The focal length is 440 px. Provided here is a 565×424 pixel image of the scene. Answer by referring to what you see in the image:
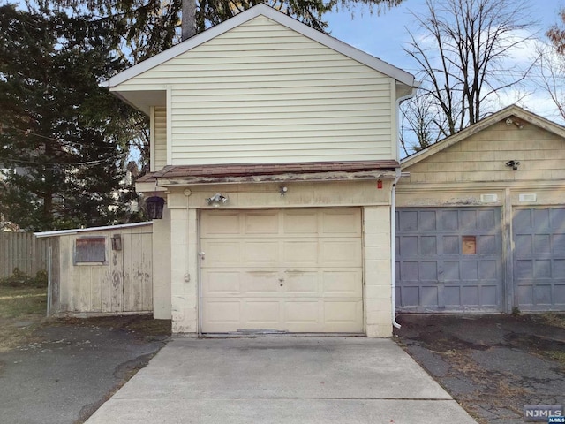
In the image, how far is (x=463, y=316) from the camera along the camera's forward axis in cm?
884

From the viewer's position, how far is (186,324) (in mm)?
7504

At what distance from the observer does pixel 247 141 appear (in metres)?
7.74

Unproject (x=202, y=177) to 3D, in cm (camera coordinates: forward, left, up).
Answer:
(720, 131, 57)

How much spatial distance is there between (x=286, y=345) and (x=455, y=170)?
16.7 feet

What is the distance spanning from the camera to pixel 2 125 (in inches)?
593

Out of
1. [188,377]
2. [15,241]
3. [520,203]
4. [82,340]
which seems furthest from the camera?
[15,241]

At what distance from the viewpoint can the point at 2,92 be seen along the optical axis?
1438 cm

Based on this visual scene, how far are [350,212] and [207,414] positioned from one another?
4.36 metres

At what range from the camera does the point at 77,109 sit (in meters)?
15.1

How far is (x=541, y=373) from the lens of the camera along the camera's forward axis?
225 inches

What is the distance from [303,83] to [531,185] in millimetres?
5236

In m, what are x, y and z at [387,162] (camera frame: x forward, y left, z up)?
(7.44, -1.78, 0.85)

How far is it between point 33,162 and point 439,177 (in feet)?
44.1

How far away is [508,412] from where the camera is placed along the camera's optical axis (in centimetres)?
451

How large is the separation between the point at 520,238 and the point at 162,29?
11.4 meters

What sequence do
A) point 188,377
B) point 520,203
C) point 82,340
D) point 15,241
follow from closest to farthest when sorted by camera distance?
point 188,377 < point 82,340 < point 520,203 < point 15,241

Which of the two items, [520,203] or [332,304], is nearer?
[332,304]

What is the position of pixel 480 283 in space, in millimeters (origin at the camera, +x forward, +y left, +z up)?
(8992, -4065, -1476)

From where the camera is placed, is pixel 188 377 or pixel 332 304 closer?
pixel 188 377

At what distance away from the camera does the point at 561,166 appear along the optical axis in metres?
9.08

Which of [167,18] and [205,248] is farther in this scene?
[167,18]

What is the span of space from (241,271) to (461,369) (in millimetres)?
3796
